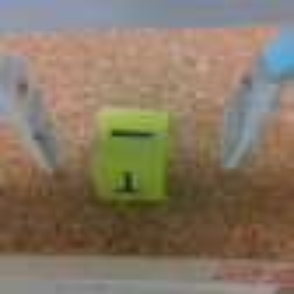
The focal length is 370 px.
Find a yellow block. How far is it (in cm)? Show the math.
Pixel: (127, 159)
Edges: (92, 154), (166, 154)
Size in pixels = 166 − 92 = 74 px
Actual size ≈ 3.0 cm
Distance = focal length × actual size / size in pixels = 370 × 3.0 / 74 = 15.0 cm
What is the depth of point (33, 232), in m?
0.172
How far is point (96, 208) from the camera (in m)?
0.178
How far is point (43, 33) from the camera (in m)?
0.259
